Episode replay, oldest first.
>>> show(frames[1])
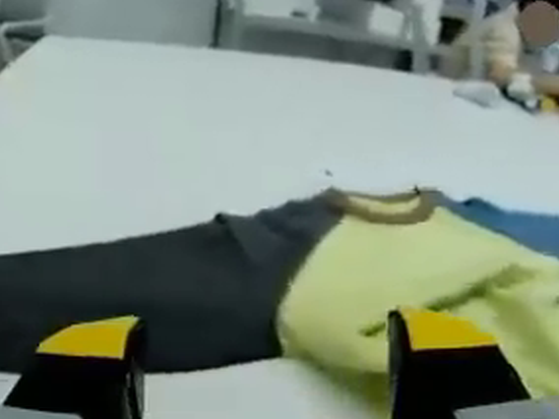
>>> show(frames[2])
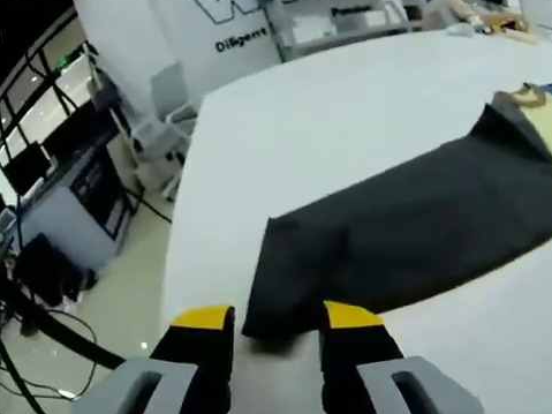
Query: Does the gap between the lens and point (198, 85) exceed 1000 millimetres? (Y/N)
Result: Y.
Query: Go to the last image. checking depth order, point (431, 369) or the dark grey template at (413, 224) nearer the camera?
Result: Point (431, 369).
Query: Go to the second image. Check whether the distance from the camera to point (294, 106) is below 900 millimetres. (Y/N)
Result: Y.
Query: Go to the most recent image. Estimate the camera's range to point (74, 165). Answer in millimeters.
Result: 1291 millimetres.
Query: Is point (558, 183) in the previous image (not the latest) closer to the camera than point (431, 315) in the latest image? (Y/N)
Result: N.
